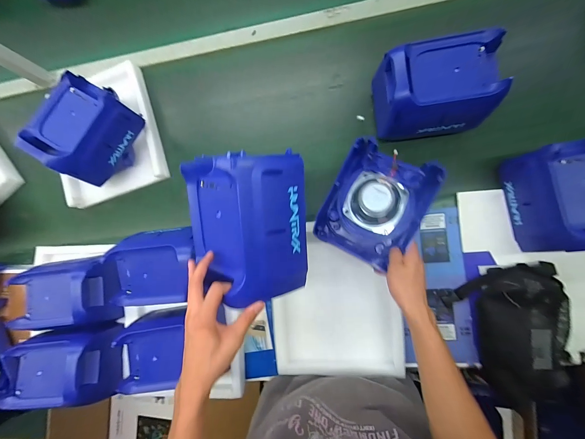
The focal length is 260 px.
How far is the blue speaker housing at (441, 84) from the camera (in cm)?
54.0
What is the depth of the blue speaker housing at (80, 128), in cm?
62.8
